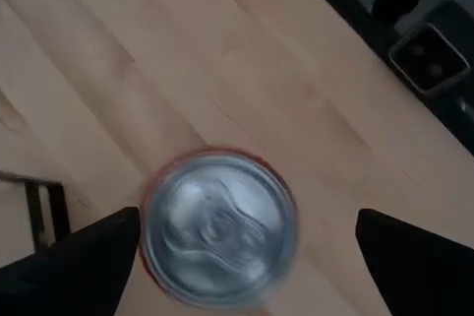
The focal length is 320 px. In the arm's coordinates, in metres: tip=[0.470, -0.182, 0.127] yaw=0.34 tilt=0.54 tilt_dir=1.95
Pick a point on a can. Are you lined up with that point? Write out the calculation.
Can: pixel (219, 214)
Going straight down, the gripper lands at: (241, 229)
Gap right in the picture ≈ -0.015 m
Gap up in the picture ≈ 0.009 m
Picture right, in the arm's axes = (cos(yaw), sin(yaw)) = (cos(0.34), sin(0.34)) = (0.943, 0.333)
Picture up, in the arm's axes = (-sin(yaw), cos(yaw)) = (-0.333, 0.943)
Move = gap right × picture right + gap up × picture up = -0.015 × (0.943, 0.333) + 0.009 × (-0.333, 0.943) = (-0.017, 0.003) m
Goal = tip + move = (0.470, -0.182) + (-0.017, 0.003) = (0.453, -0.179) m
Distance to move = √((-0.017)² + 0.003²) = 0.017 m
Lined up (within 0.02 m)? 0.017 < 0.02, so yes
